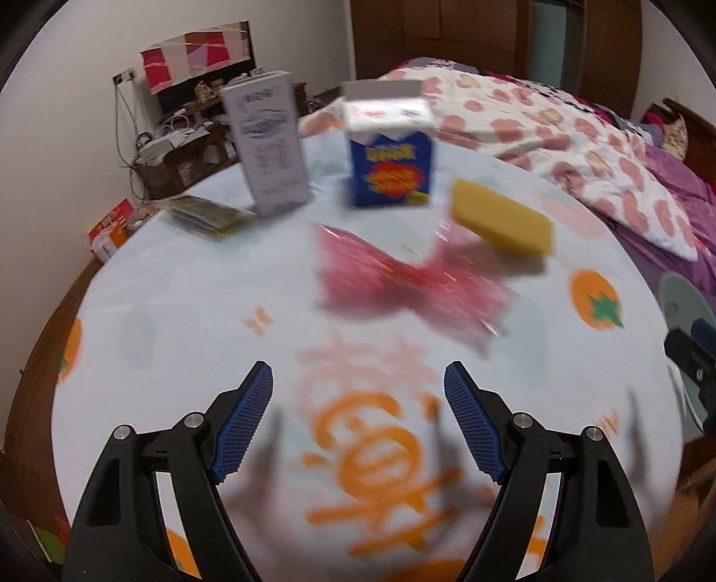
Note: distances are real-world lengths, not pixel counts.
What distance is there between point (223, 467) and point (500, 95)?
118.9 centimetres

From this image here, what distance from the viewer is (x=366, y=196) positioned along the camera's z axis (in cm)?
23.5

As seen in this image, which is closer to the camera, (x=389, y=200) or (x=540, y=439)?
(x=540, y=439)

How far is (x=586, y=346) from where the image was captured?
0.453ft

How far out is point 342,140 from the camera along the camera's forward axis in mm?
314

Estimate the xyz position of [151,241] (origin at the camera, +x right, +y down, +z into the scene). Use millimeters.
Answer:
(-227, -57, 235)

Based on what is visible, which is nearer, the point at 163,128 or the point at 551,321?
the point at 551,321

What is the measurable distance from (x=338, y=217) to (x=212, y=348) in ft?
0.486

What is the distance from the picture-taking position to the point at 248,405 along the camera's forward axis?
0.288 ft

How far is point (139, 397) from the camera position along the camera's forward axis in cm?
13.9

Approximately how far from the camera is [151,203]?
3.996ft

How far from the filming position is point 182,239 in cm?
23.2

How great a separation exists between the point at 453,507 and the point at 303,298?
156mm

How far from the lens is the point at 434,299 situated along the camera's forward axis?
0.173 metres

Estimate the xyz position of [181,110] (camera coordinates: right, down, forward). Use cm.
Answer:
(-110.6, -114.5, 116.9)

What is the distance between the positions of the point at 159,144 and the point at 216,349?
1.610m

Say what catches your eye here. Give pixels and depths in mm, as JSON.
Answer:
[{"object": "white carton", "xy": [269, 143], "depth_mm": 199}, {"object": "yellow sponge", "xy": [504, 217], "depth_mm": 155}, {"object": "crumpled pink cellophane wrapper", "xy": [412, 282], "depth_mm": 159}, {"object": "blue carton", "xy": [392, 159], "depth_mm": 209}, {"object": "flat packet", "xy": [202, 215], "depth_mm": 225}]

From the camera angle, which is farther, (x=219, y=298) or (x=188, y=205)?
(x=188, y=205)
